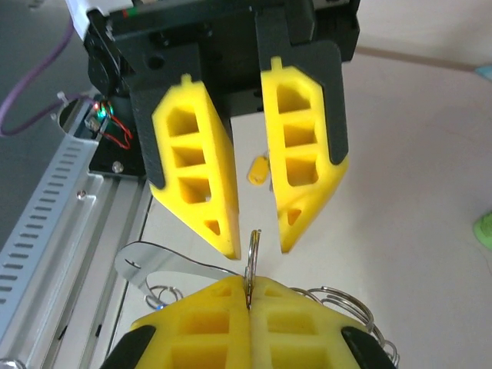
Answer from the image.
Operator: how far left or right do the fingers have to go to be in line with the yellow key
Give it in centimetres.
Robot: 1.6 centimetres right
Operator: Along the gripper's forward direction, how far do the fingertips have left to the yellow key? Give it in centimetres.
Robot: 29.1 centimetres
